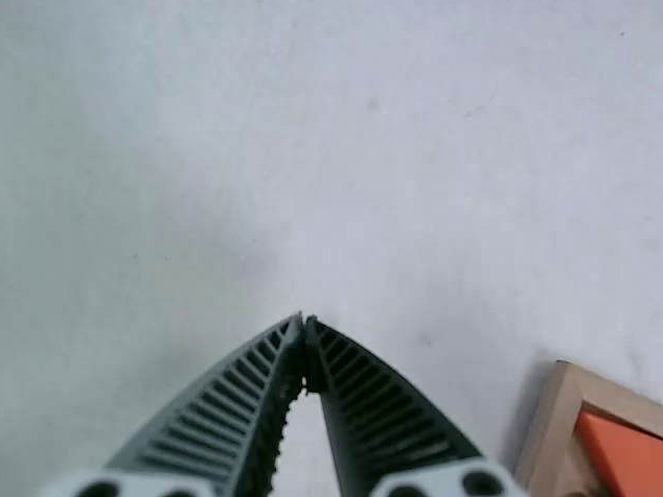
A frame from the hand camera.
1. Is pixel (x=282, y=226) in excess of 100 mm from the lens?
yes
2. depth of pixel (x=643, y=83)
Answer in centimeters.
About 18.8 cm from the camera.
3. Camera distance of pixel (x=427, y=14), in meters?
0.181 m, roughly.
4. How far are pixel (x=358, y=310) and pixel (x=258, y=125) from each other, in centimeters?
About 7.3 cm, straight-line.
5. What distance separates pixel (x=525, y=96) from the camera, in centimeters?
Approximately 18.1 cm.
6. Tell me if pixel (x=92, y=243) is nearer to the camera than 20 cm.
yes
